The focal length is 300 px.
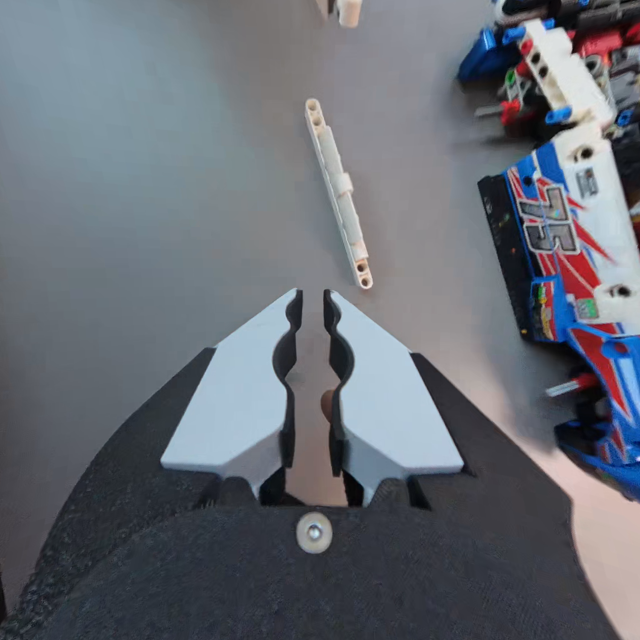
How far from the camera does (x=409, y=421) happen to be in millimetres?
73

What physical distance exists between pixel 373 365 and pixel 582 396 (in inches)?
6.84

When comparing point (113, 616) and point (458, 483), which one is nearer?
point (113, 616)

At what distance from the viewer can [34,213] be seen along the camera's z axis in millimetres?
151

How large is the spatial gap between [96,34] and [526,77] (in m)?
0.22

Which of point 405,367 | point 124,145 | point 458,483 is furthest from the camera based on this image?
point 124,145

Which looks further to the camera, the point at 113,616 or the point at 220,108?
the point at 220,108

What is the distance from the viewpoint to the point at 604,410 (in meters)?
0.17

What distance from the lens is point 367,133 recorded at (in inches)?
6.70

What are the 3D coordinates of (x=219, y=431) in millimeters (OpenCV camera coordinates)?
(-23, 26, 70)

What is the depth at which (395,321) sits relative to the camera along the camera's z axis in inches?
6.81

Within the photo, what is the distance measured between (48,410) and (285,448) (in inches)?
6.06

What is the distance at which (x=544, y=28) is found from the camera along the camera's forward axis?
0.14 m

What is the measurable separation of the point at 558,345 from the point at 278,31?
9.40 inches

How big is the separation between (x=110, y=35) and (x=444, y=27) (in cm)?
18.0

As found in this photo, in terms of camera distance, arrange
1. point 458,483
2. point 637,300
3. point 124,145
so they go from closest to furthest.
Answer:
point 458,483
point 637,300
point 124,145

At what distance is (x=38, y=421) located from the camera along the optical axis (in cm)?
15.2

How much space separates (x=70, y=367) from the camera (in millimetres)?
154

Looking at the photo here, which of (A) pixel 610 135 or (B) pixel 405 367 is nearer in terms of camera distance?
(B) pixel 405 367

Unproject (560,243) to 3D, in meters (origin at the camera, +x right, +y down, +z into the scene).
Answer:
(0.119, -0.037, 0.152)

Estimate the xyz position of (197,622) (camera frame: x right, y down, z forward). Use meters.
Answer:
(-0.016, 0.041, 0.040)

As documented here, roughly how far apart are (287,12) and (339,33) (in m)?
0.03

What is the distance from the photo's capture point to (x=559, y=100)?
142 millimetres
